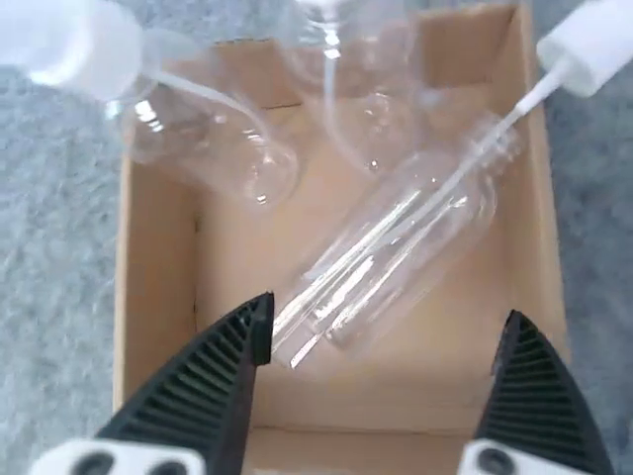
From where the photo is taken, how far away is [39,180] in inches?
11.38

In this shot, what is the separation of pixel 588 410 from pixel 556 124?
0.14 metres

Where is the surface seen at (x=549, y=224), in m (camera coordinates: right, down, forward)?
(0.076, -0.005, 0.151)

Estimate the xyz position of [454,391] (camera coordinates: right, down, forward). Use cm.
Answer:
(5.7, 6.7, 19.7)

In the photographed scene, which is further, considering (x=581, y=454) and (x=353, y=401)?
(x=353, y=401)

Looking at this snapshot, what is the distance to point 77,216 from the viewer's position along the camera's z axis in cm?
27.3

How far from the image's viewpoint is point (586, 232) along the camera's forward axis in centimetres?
18.5

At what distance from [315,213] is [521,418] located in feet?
0.53

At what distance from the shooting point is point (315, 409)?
0.696 feet

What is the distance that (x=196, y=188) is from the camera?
24.5 centimetres

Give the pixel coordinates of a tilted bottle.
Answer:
(396,257)

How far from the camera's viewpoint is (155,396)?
90 mm

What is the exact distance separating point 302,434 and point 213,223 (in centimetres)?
11.8

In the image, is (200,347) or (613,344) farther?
(613,344)

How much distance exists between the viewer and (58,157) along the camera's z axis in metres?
0.29

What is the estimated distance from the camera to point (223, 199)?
9.70 inches

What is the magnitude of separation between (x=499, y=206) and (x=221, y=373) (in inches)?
6.01

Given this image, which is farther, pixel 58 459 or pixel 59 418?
pixel 59 418
